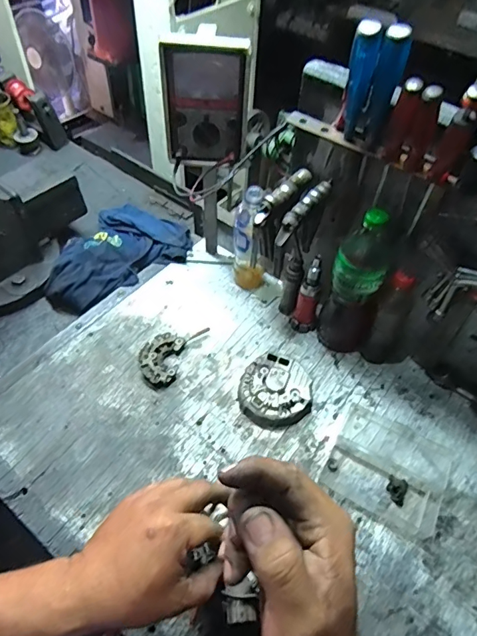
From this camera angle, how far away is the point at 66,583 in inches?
14.34

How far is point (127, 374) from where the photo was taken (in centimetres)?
74.9

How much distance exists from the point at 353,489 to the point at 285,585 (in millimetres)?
443

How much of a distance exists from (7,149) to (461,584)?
4.411 feet

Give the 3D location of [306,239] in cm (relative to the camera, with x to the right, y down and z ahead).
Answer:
(10.6, -12.2, 70.6)

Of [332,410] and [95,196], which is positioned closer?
[332,410]

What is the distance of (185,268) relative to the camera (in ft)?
2.976

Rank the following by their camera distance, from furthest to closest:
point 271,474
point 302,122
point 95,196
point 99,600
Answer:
point 95,196 > point 302,122 > point 99,600 > point 271,474

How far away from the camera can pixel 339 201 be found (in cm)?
68.3

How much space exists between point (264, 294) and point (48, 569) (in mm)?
593

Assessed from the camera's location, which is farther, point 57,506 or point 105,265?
point 105,265

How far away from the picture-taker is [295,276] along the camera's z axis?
766 mm

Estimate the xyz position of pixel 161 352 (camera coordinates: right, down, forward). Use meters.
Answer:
(-0.131, 0.059, 0.763)

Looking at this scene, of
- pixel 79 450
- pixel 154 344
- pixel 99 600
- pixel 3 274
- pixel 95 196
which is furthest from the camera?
pixel 95 196

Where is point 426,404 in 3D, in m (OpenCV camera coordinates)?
(0.304, 0.140, 0.730)

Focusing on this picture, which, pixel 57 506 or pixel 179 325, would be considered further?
pixel 179 325

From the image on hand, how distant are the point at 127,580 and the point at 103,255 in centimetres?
66.3

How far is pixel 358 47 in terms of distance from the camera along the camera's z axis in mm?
464

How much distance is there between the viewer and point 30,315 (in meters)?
0.851

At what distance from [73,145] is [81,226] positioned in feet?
1.208

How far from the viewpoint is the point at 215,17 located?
103.8cm

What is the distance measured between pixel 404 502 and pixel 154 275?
596 mm

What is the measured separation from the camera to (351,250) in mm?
660
